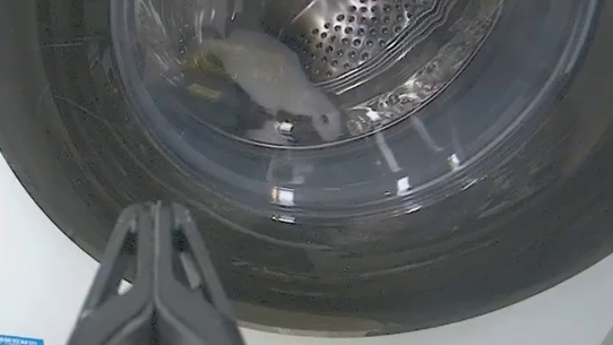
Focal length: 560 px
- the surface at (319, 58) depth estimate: 43.5 cm
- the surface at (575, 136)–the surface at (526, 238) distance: 7.8 cm
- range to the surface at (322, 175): 46.5 cm
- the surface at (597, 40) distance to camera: 39.0 cm
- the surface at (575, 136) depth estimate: 41.2 cm
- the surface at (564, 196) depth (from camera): 42.6 cm
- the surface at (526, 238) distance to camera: 44.0 cm
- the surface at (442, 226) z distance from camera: 44.4 cm
